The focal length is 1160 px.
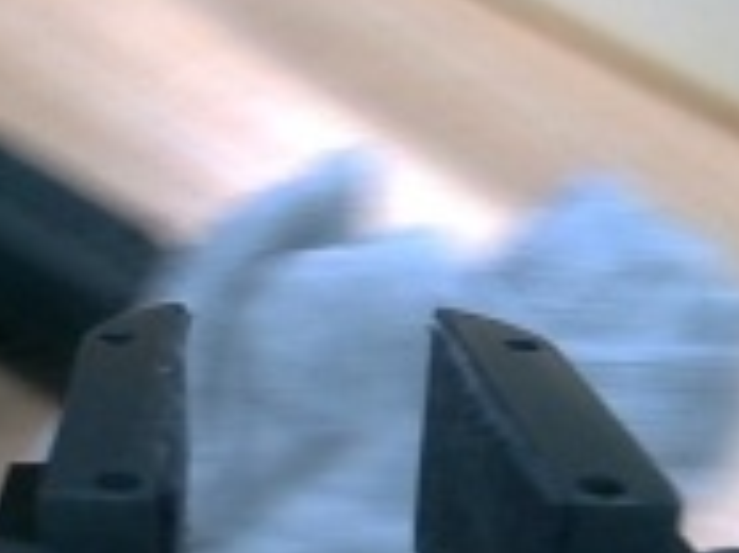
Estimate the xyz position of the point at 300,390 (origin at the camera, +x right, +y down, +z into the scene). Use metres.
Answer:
(-0.008, 0.013, 0.132)

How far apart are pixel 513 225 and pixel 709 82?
4.3 cm

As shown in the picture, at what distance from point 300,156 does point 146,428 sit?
0.134m

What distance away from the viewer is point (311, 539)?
12.3cm

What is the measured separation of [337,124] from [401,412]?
0.295ft

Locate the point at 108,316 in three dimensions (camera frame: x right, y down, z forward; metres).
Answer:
(-0.035, 0.005, 0.152)

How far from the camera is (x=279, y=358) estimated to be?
13.3cm

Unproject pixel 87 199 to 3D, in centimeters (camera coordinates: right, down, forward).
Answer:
(-3.9, -1.1, 15.8)

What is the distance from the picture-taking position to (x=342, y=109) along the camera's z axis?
0.703 feet

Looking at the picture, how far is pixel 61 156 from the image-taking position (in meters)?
0.203

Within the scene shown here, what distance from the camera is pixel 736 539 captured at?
16.6 cm

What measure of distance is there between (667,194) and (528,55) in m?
0.039

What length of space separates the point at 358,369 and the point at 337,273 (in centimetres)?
1.2

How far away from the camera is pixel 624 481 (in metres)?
0.073

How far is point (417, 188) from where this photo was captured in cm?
20.3

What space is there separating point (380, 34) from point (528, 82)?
0.097 ft

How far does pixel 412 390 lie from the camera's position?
0.439ft

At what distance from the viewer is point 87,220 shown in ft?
0.509
